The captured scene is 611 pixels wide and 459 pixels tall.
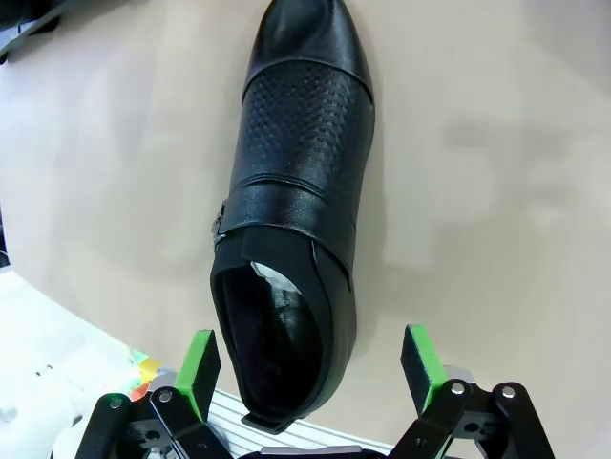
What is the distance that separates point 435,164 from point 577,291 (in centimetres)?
13.1

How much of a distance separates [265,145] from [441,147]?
10.7 cm

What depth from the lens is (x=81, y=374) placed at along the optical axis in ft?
1.603

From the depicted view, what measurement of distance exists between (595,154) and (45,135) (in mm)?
577

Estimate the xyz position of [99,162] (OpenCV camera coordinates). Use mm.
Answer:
(-219, -79, 319)

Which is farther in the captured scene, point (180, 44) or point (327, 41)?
point (180, 44)

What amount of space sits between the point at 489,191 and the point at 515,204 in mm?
19

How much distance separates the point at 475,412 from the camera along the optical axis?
0.274 ft

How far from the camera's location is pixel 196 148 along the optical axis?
0.873 ft

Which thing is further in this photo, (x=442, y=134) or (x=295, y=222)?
(x=442, y=134)

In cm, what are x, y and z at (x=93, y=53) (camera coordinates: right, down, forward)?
(-23.7, -20.4, 29.5)

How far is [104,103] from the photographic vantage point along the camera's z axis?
0.300m

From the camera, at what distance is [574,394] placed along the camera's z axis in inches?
7.40

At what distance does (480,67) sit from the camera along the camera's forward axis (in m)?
0.175

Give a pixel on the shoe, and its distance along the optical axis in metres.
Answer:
[298,172], 0.162 metres

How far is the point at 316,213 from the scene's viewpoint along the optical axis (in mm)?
159

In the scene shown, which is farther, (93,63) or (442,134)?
(93,63)

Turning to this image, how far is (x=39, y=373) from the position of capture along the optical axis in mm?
439
